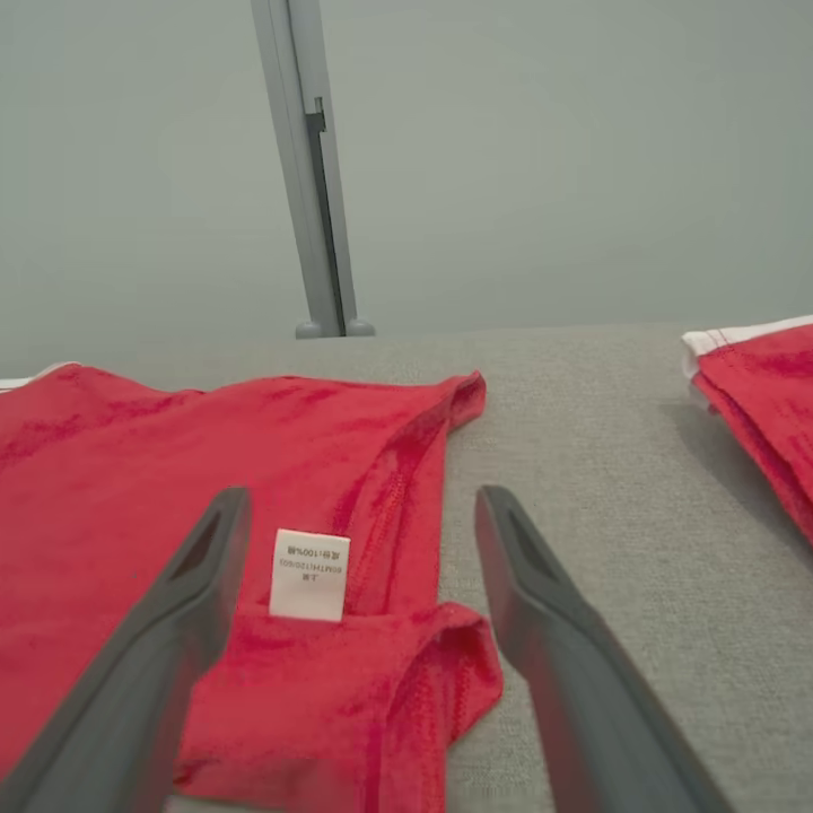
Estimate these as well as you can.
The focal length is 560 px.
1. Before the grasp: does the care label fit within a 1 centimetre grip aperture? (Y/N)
N.
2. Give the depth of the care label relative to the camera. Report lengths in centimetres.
19.2
